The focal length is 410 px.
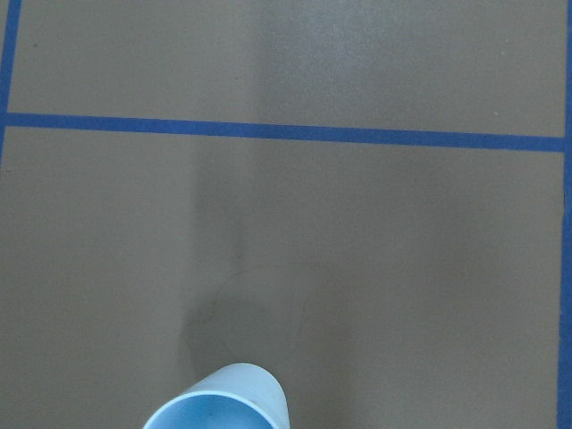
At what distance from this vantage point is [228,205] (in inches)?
11.28

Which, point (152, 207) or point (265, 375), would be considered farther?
point (152, 207)

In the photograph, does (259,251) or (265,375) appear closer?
(265,375)

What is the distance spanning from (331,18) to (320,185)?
11.9 cm

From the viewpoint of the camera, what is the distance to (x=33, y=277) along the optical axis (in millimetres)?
293

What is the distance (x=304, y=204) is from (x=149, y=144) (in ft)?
0.388

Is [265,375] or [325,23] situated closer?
[265,375]

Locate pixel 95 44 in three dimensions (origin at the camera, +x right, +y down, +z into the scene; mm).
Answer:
(-140, -124, 302)

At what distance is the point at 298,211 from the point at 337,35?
0.127m

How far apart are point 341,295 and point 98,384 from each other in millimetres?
179

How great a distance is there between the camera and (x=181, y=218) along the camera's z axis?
0.288 meters

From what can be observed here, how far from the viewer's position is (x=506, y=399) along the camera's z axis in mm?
265

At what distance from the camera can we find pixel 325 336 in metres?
0.276

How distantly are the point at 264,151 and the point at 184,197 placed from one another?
0.065 metres

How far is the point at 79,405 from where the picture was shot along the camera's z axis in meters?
0.285

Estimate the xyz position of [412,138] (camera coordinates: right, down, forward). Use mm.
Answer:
(86, -51, 280)

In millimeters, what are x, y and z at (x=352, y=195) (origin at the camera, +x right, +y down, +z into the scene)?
(45, -12, 280)

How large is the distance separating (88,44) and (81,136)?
69mm

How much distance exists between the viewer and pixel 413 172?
279mm

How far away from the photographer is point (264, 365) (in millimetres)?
277

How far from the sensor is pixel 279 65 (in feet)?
0.953
